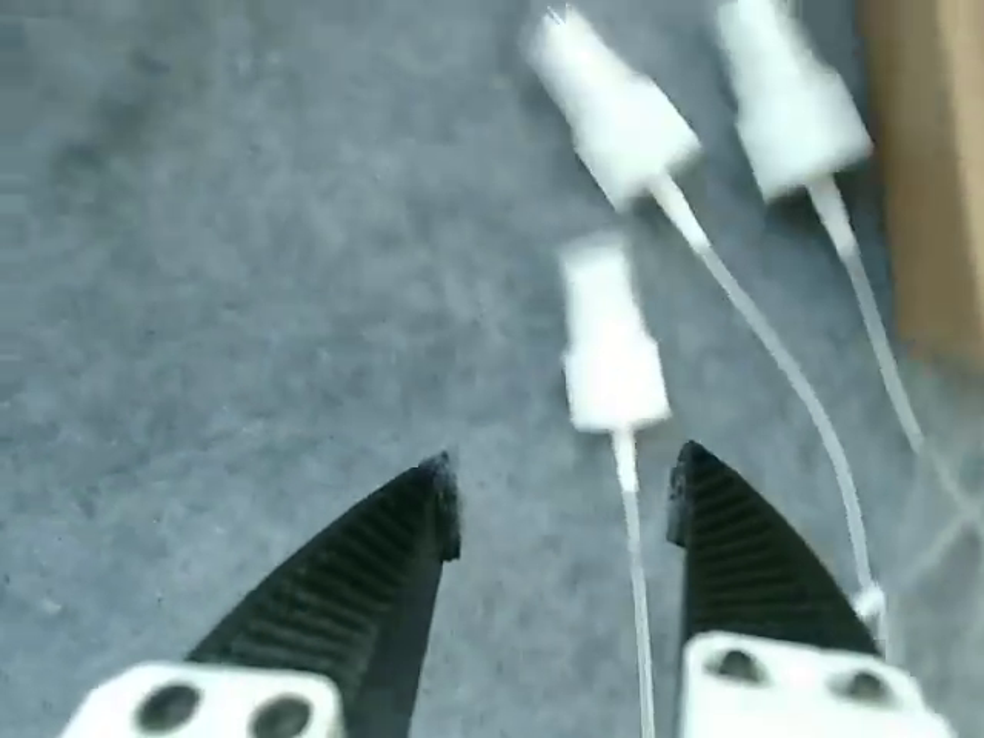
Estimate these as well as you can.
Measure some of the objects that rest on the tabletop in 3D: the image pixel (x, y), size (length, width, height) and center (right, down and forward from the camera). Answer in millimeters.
white cable connector: [626, 132], [42, 21, 20], [24, -57, 152] mm

